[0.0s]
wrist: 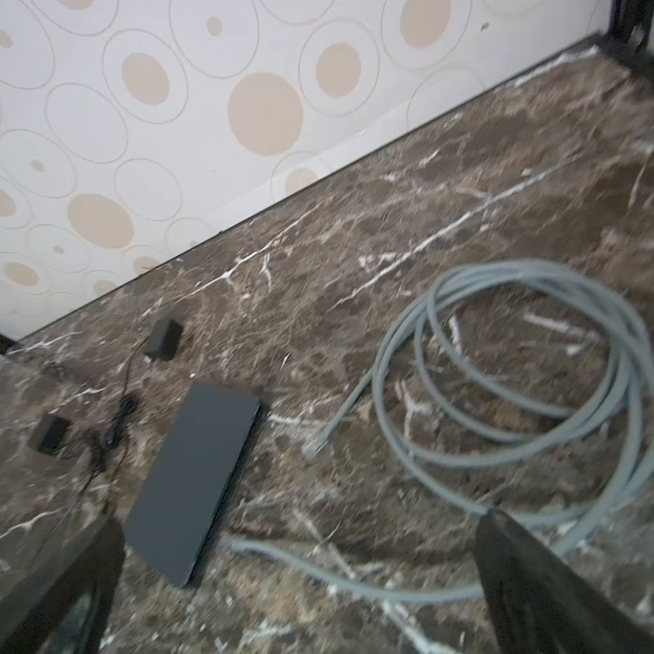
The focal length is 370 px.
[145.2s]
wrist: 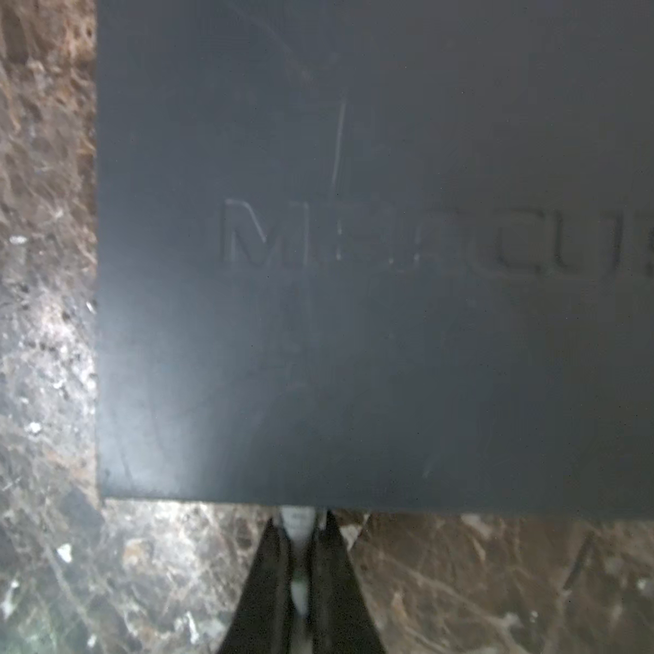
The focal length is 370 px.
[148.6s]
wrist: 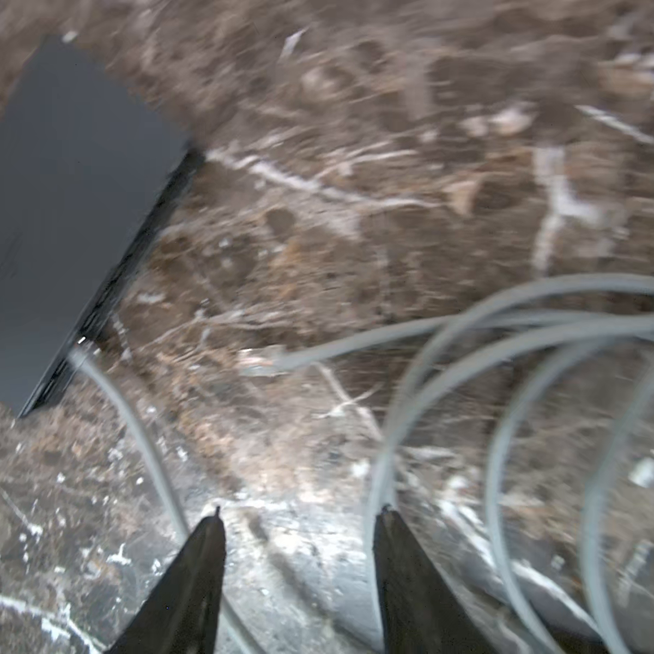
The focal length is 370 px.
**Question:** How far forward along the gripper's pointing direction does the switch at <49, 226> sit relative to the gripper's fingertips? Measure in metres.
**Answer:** The switch at <49, 226> is 0.124 m ahead.

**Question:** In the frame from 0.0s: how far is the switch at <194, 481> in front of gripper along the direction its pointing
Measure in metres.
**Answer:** 0.182 m more.

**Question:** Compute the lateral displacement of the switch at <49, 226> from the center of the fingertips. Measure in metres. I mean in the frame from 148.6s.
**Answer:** 0.123 m left, roughly.

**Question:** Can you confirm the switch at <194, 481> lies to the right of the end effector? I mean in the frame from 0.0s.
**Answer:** No.

